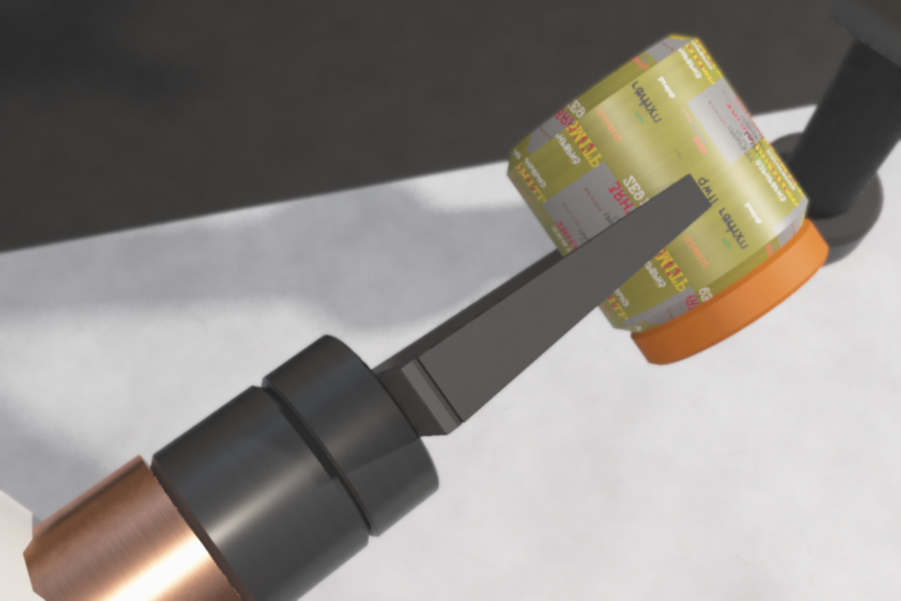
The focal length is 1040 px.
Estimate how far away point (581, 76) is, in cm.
161.8
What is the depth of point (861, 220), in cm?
60.3
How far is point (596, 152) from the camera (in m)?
0.343
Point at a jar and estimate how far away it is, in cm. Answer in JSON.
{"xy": [646, 154], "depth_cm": 34.0}
